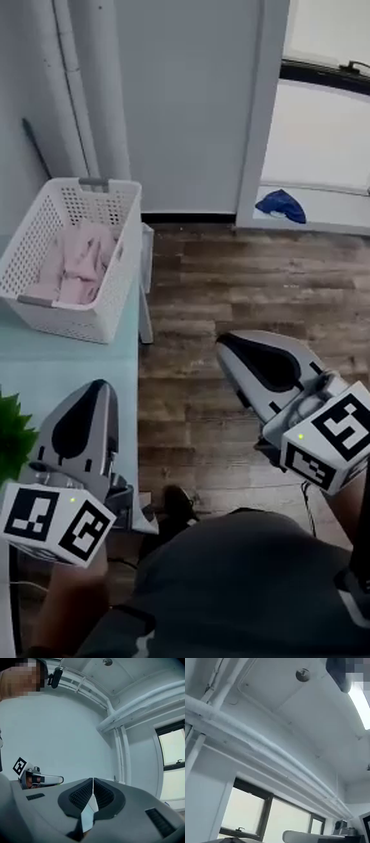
Prompt: In three-dimensional space, how far apart are pixel x=199, y=790 and pixel x=285, y=712 in feet? Write numbers in words.
Response: Seven feet.

Prompt: Distance of pixel x=278, y=806 relative to pixel x=223, y=771 in feet? Write numbers in words.
Response: Five feet.

Prompt: How far back from the lens is pixel x=281, y=694 in feet? Write numbers in words.
Response: Seven feet.

Prompt: For this image, determine the depth of pixel x=192, y=742. Answer in feet. Write numbers in words.
Response: Four feet.

Prompt: Is distance camera to pixel x=278, y=806 smaller than 12 feet? True or false?
Response: True.

